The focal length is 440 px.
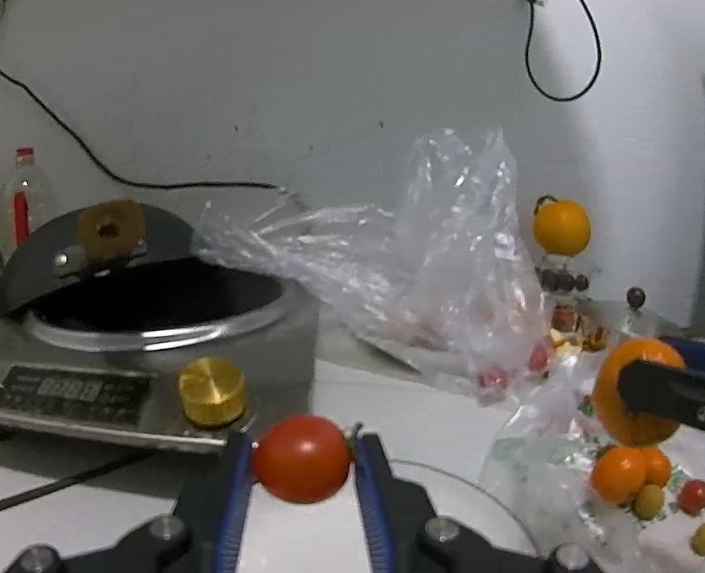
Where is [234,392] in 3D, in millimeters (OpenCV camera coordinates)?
(-64, 57, 224)

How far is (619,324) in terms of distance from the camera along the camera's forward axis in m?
0.476

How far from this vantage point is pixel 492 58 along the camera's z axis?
2.181 feet

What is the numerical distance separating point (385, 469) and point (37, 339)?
0.325m

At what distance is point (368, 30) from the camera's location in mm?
628

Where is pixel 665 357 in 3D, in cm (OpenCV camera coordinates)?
(12.4, 2.3, 13.6)

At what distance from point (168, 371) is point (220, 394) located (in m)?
0.070

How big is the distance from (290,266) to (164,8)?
0.526m

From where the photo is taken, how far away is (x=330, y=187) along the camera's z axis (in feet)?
2.229

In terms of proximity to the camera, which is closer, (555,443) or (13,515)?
(13,515)

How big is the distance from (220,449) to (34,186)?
58.0 centimetres

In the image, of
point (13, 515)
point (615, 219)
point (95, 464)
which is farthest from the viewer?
point (615, 219)

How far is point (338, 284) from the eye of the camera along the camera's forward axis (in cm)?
45.1

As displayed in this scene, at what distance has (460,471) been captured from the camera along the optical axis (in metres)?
0.302

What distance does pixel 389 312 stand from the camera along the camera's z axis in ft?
1.482

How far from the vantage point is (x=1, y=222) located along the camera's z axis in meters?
0.524

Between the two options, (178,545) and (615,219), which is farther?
(615,219)

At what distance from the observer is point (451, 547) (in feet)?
0.225

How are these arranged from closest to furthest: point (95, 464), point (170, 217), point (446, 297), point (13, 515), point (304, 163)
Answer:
point (13, 515) → point (95, 464) → point (446, 297) → point (170, 217) → point (304, 163)

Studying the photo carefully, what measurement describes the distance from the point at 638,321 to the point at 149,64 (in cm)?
81.1

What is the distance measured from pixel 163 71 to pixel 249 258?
1.336 feet

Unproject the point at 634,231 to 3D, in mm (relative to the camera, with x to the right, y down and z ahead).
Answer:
(603, -134, 780)

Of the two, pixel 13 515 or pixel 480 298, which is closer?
pixel 13 515
